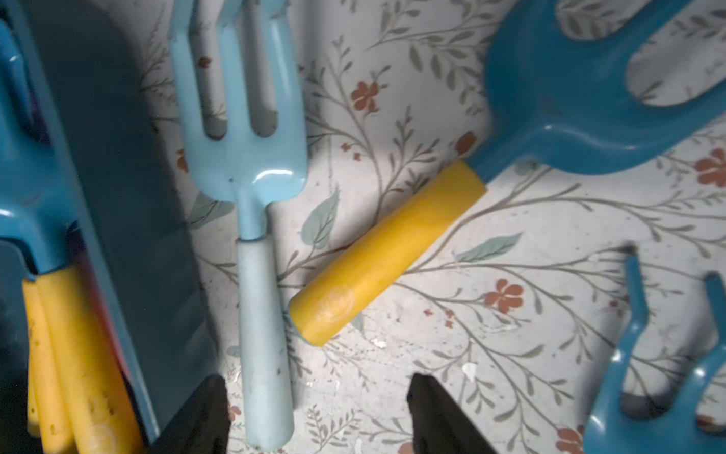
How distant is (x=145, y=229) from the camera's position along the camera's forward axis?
0.464ft

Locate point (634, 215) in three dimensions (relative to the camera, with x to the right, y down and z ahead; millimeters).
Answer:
(116, -6, 163)

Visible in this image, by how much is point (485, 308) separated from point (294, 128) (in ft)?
0.399

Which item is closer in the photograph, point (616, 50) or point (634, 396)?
point (616, 50)

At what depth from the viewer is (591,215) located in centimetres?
16.4

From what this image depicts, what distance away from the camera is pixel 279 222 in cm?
17.8

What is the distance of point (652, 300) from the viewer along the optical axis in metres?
0.170

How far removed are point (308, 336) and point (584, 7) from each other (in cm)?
17.6

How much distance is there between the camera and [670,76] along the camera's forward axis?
15.0cm

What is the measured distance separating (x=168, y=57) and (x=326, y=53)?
0.083 m

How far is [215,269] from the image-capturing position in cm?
18.6

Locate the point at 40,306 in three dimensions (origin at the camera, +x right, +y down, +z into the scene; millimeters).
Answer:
(-156, 36, 152)

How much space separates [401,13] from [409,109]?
3.9 cm

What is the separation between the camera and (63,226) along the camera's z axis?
5.87 inches

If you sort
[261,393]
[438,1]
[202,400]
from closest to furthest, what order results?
[202,400] → [438,1] → [261,393]

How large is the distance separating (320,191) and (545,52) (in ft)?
0.356

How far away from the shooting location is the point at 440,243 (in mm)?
172

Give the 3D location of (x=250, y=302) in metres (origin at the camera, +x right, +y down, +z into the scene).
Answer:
(-0.056, 0.034, 0.166)

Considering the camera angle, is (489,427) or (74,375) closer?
(74,375)

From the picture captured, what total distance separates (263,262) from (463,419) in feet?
0.366

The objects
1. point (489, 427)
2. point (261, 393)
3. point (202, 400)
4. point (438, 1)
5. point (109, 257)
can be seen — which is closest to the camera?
point (202, 400)

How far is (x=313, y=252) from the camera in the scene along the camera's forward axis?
18.0 cm

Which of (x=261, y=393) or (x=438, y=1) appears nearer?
(x=438, y=1)
